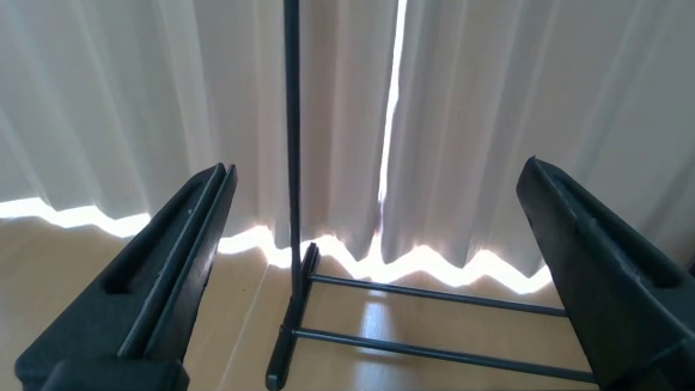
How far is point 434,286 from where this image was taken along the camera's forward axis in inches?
40.98

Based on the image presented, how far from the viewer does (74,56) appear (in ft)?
2.826

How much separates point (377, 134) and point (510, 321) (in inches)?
22.06

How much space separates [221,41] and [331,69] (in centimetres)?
22.8

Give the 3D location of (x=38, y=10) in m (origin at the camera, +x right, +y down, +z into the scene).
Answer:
(-0.642, -0.386, 0.811)

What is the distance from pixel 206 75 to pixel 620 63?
0.804 m

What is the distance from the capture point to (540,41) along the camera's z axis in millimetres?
739

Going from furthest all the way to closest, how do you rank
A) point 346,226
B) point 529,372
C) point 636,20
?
point 346,226 → point 529,372 → point 636,20

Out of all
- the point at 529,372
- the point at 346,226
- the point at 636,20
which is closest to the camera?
the point at 636,20

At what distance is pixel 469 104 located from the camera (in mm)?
819

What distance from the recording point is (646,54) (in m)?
0.724

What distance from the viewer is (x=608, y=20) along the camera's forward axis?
0.687 metres

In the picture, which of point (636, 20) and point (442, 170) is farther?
point (442, 170)

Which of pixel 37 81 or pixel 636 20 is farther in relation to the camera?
pixel 37 81

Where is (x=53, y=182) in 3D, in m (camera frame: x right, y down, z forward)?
(-0.842, -0.038, 1.121)

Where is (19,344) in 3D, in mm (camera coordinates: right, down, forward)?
(-738, 338, 888)

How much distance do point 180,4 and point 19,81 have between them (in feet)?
1.675

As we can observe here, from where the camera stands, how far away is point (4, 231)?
1.158 metres

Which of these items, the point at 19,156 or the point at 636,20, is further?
the point at 19,156

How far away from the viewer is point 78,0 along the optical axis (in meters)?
0.780

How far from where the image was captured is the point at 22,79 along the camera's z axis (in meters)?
0.926

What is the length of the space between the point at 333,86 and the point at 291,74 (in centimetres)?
25.0

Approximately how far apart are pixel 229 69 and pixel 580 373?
997 millimetres
